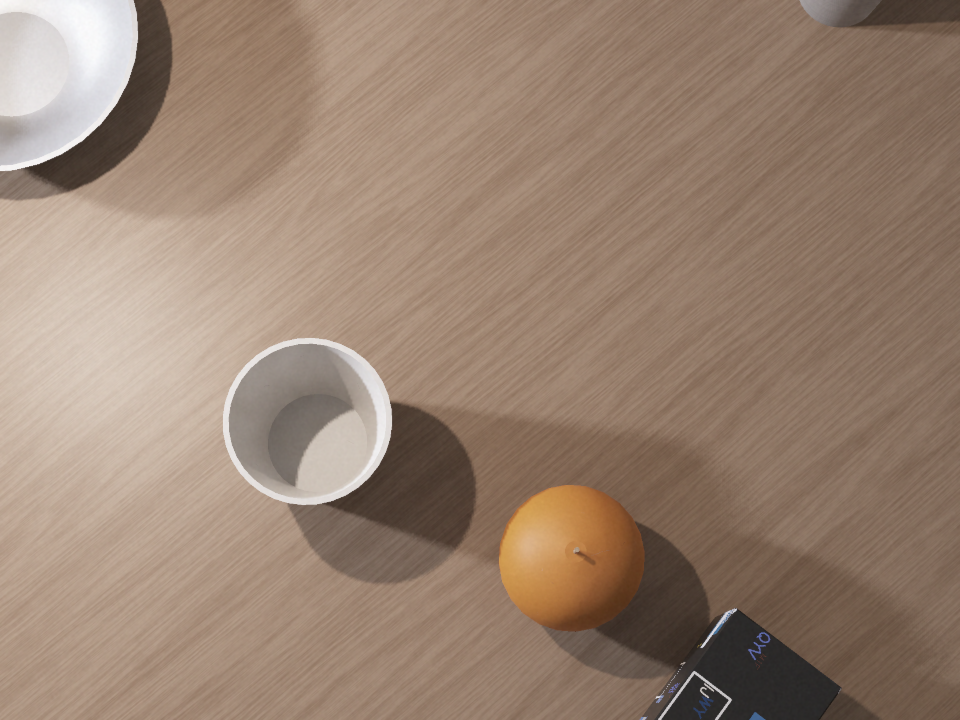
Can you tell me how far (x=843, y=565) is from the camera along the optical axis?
3.313 feet

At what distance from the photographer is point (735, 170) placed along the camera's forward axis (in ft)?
3.456

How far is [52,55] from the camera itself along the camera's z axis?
1057 millimetres

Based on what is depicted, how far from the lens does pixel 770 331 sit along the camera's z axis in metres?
1.035

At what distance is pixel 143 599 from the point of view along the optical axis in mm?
1000

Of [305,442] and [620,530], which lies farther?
[305,442]

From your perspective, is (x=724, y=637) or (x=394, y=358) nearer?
(x=724, y=637)

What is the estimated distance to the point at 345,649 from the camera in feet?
3.270

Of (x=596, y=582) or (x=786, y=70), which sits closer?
(x=596, y=582)

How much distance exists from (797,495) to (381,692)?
25.1 centimetres

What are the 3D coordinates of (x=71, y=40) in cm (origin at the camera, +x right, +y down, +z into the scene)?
(-23.4, -18.3, 105.8)

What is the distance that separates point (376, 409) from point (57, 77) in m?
0.277

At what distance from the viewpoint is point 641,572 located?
3.156ft

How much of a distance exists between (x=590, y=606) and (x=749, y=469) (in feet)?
0.447

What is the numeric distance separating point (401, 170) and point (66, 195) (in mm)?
190

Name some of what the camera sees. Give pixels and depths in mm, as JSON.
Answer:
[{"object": "cup", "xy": [307, 421], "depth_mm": 1017}]

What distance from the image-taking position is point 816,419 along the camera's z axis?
102.6cm

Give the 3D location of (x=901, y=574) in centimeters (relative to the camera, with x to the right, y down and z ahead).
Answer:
(23.0, 11.7, 100.9)
